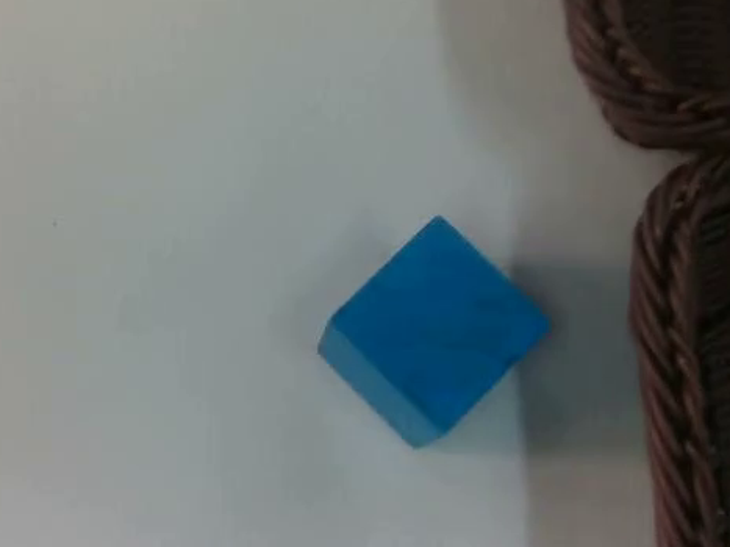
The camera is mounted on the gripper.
Width of the blue cube seen at (433, 332) greater than 150 mm?
a: Yes
b: No
Answer: b: No
Report the depth value at the blue cube seen at (433, 332).
a: 200 mm
b: 287 mm
c: 414 mm
Answer: b: 287 mm
